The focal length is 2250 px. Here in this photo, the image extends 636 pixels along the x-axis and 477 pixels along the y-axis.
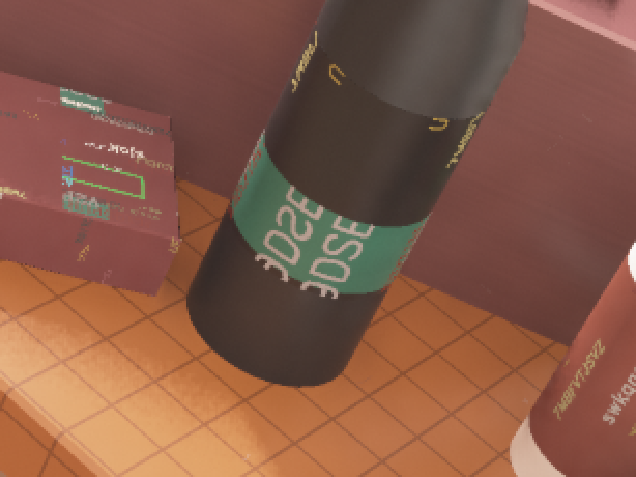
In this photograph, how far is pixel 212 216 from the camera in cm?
80.0

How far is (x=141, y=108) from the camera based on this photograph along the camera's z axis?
31.35 inches

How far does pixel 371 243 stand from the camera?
0.708 m

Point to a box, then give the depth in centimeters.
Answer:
[46,177], 73.3 centimeters

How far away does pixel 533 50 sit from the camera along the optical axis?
0.761 m
